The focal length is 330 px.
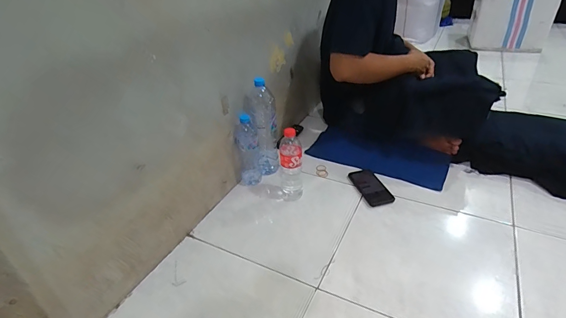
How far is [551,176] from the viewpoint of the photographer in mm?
990

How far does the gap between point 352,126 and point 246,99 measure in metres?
0.429

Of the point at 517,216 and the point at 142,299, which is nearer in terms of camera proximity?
the point at 142,299

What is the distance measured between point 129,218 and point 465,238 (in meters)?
0.803

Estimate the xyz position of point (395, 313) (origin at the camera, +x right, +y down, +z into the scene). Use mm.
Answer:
(232, 318, 687)

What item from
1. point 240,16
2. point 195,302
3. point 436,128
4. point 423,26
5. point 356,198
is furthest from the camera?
point 423,26

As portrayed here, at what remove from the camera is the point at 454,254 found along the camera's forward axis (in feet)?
2.653

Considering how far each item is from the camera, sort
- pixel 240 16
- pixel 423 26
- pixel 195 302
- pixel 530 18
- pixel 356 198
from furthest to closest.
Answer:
pixel 423 26, pixel 530 18, pixel 356 198, pixel 240 16, pixel 195 302

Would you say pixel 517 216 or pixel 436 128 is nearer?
pixel 517 216

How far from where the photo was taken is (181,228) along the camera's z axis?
86.7cm

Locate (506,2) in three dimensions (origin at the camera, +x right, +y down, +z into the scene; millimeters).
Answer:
(1218, -855, 1820)

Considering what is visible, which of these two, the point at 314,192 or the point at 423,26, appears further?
the point at 423,26

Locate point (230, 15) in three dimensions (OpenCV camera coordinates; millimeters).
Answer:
(-126, -344, 801)

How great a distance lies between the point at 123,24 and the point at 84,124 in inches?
6.32

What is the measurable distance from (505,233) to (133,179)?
0.904 m

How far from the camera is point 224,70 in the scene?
0.848 m

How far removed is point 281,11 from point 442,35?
1721mm

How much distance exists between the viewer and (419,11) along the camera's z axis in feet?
6.679

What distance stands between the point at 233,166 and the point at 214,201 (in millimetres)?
125

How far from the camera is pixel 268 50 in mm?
1013

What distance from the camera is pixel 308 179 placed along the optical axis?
1044 mm

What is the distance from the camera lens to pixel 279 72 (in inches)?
43.67

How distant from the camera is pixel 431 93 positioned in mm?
1098
